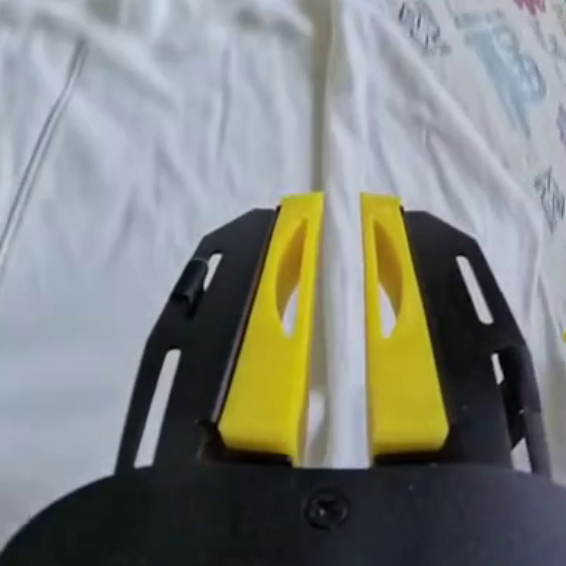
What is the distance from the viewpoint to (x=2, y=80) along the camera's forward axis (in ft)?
0.709

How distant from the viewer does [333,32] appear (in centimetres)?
30.6

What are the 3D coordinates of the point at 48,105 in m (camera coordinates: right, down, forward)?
(-0.158, -0.106, 0.231)

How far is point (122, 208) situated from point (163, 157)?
0.044 metres

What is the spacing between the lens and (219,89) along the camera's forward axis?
0.907 ft

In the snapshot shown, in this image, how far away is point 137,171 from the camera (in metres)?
0.255

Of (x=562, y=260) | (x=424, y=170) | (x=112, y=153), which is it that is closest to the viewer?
(x=112, y=153)

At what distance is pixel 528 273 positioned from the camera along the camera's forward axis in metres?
0.423

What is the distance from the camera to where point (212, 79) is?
10.79 inches

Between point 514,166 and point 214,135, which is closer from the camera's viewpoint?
point 214,135

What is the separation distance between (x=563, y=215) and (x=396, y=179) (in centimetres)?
32.5

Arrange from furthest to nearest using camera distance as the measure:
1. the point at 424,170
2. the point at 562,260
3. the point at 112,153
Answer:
the point at 562,260, the point at 424,170, the point at 112,153

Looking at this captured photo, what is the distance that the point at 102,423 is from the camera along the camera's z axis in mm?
242

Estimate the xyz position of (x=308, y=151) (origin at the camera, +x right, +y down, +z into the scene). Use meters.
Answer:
(0.018, -0.099, 0.301)

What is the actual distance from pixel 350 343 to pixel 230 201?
13.4 centimetres

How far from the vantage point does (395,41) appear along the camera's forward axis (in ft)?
1.175

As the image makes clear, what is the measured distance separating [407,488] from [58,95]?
285 millimetres

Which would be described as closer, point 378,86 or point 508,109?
point 378,86

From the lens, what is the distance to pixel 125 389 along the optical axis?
24.9 centimetres

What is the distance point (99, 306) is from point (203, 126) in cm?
13.9

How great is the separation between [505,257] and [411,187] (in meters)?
0.146

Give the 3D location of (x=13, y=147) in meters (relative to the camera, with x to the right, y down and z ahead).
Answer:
(-0.174, -0.075, 0.223)

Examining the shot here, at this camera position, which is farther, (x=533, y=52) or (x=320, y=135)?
(x=533, y=52)
